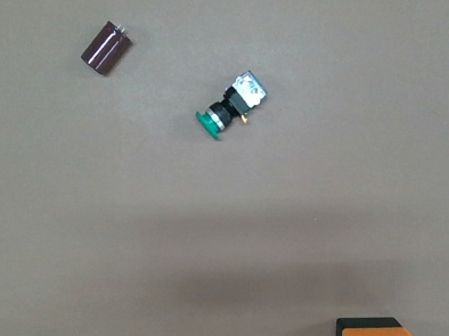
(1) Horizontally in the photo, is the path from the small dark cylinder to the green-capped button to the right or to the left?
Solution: right
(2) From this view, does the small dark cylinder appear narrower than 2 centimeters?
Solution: no
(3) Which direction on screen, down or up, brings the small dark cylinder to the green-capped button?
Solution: down
